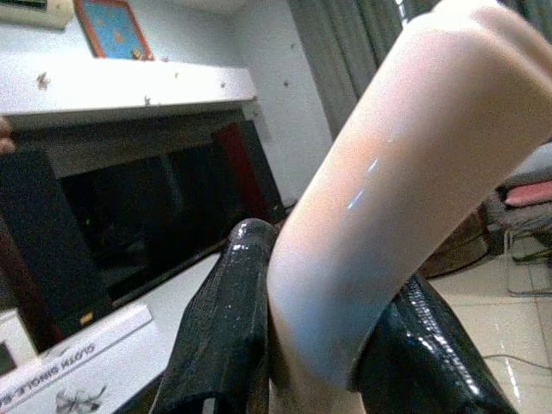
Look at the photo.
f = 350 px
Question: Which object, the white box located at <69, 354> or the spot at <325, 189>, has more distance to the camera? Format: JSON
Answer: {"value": "white box located at <69, 354>"}

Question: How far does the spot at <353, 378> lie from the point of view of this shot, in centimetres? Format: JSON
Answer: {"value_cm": 6.7}

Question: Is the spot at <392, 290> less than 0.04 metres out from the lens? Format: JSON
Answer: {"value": false}

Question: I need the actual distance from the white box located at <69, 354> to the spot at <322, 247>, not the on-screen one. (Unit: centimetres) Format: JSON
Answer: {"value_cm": 112.6}

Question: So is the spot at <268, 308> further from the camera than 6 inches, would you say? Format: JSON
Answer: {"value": false}

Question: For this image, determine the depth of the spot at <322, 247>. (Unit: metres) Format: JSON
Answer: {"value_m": 0.060}

